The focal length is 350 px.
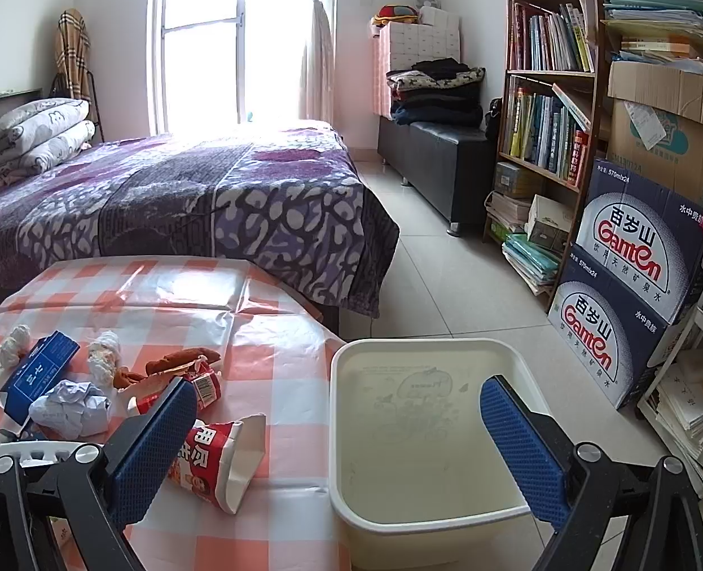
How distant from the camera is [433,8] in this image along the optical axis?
1.603 meters

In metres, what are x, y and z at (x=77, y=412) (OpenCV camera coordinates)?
(-0.248, 0.117, 0.228)

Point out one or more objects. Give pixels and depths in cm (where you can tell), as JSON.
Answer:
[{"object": "white bin", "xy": [426, 522]}, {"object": "torn red noodle cup", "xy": [216, 461], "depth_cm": 20.5}]

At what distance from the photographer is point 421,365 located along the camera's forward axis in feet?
1.330

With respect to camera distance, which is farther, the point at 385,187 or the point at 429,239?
the point at 385,187

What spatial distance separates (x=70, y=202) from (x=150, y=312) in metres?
0.485

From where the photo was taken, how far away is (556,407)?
611 millimetres

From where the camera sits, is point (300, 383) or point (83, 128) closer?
point (300, 383)

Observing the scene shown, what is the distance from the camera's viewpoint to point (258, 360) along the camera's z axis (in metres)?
0.358

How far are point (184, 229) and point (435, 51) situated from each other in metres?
1.919

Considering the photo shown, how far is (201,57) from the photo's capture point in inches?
81.48

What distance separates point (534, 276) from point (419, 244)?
18.62 inches

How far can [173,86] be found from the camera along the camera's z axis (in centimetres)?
213.8

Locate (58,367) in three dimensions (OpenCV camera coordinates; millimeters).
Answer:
(-326, 92, 279)

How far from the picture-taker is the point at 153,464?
7.2cm

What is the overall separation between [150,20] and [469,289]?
9.463 feet

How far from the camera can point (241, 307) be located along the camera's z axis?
1.459 feet

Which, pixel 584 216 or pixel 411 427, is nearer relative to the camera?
pixel 411 427
